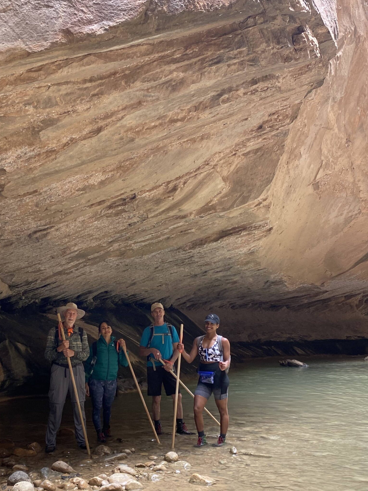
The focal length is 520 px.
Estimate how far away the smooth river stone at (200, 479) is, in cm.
423.4
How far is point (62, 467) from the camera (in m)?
4.688
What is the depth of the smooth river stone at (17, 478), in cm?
436.3
